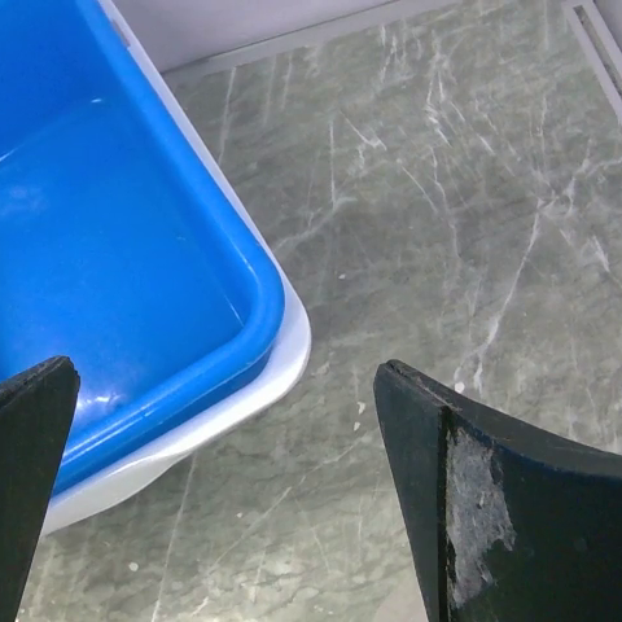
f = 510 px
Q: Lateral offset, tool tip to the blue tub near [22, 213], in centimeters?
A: 21 left
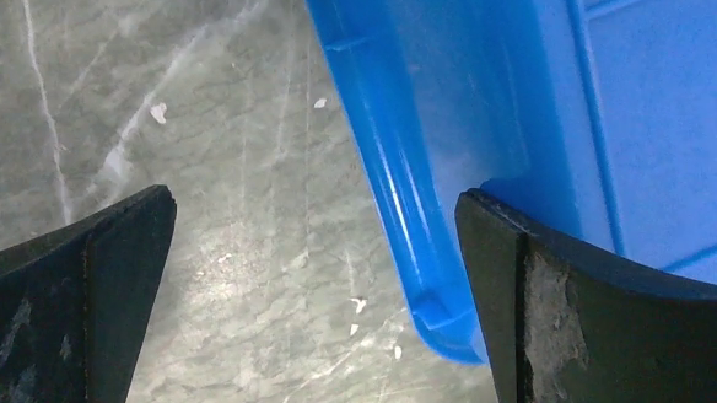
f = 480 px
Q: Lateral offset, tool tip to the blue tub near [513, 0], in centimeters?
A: 4 right
